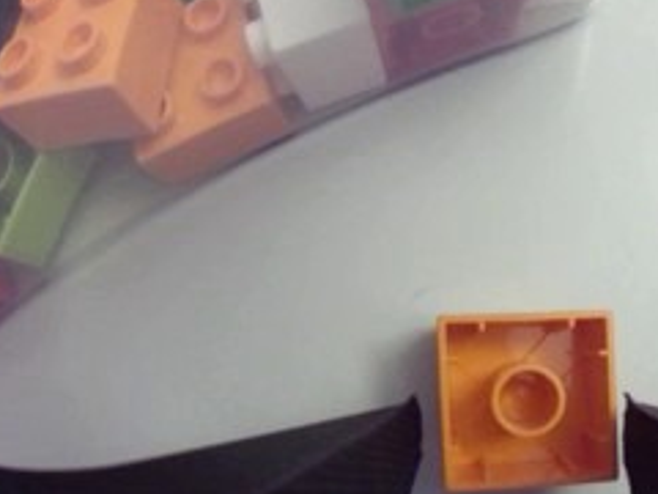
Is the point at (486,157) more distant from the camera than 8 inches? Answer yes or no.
No.

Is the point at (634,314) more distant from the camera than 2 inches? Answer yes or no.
Yes.

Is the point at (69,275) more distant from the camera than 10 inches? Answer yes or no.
No.

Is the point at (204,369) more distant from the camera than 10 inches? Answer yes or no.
No.

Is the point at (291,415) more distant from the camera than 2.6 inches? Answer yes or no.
Yes.

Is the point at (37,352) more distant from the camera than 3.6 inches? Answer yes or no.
Yes.

